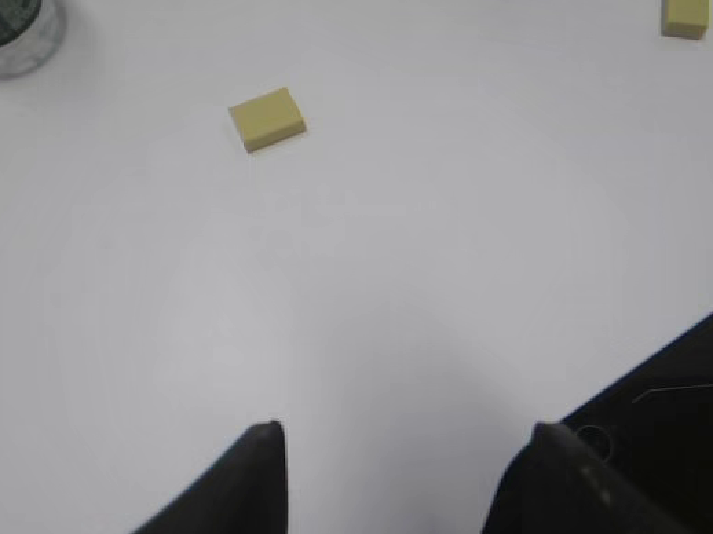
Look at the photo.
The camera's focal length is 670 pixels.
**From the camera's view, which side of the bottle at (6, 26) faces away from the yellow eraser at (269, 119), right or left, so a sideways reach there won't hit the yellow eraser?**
left

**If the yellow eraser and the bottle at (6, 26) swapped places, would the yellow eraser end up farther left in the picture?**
yes

